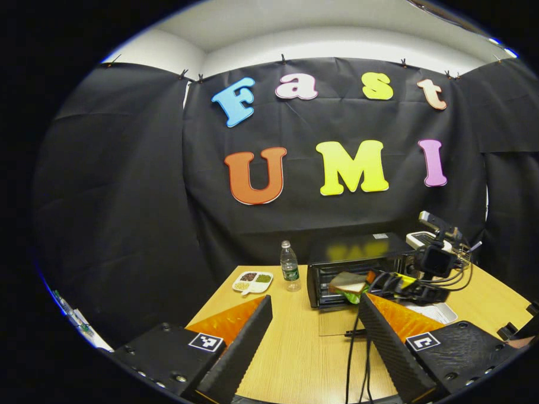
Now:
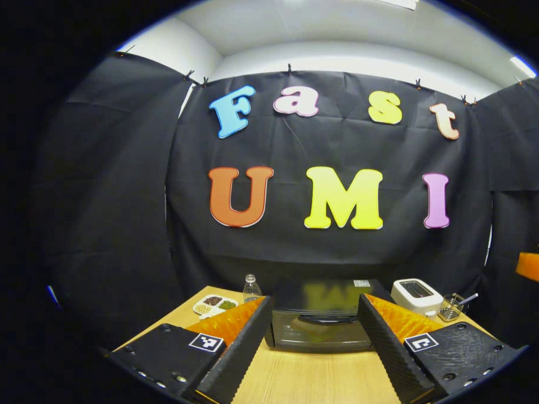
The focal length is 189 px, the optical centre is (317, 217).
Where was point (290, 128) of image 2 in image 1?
[294, 111]
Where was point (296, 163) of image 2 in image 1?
[305, 140]
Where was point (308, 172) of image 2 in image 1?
[317, 147]
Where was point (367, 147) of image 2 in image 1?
[366, 121]
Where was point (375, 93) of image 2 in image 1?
[366, 74]
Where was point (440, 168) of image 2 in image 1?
[433, 134]
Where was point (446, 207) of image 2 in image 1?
[442, 168]
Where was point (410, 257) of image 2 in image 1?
[417, 213]
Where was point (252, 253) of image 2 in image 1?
[277, 226]
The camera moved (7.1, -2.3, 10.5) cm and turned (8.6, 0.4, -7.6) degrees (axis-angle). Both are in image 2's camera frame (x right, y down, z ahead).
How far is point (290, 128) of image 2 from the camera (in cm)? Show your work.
In image 1: (294, 111)
Lens distortion: too large to triangulate
Depth ≈ 72.5 cm
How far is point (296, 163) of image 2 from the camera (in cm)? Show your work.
In image 1: (305, 140)
Lens distortion: too large to triangulate
Depth ≈ 73.8 cm
